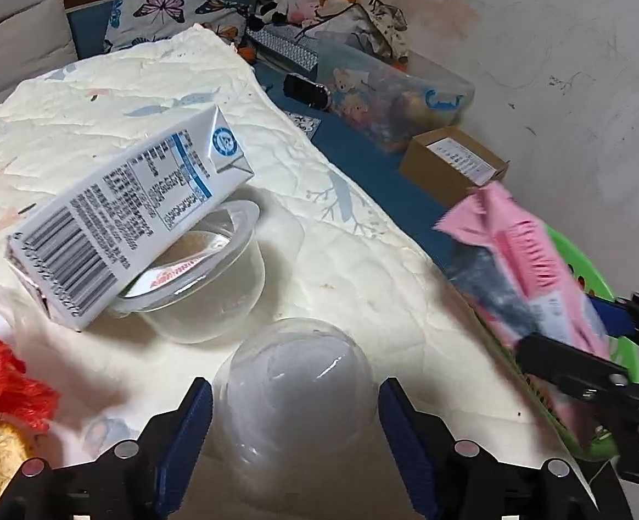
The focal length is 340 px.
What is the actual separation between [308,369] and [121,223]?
0.267 ft

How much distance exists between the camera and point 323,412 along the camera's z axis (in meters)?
0.11

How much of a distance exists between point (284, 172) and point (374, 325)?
4.80 inches

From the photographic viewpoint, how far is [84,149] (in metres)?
0.21

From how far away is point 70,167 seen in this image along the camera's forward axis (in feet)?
0.64

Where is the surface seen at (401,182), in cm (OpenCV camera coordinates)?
(20.5, -19.4, 81.4)

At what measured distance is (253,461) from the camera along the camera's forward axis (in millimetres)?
106

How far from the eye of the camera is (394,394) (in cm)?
9.9

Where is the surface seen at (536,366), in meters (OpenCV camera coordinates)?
(0.089, 0.040, 0.112)

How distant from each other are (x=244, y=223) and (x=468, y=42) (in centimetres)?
104.8

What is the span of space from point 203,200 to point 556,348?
0.15m

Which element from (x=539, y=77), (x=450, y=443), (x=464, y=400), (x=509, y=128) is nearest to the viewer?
(x=450, y=443)

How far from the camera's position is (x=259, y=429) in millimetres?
103

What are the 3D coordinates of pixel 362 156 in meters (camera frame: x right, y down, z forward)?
(0.113, -0.271, 0.851)

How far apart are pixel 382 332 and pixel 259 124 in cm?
19.7

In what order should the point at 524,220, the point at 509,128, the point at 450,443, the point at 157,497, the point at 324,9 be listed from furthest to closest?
the point at 324,9, the point at 509,128, the point at 524,220, the point at 450,443, the point at 157,497

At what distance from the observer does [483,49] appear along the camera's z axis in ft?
2.50

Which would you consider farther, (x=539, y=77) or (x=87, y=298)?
(x=539, y=77)

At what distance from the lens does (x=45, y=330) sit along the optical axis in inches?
4.65

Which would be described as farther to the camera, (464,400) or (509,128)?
(509,128)

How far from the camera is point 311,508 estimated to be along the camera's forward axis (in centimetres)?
10.1

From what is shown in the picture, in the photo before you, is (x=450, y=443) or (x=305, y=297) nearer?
(x=450, y=443)

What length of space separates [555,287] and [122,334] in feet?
0.60
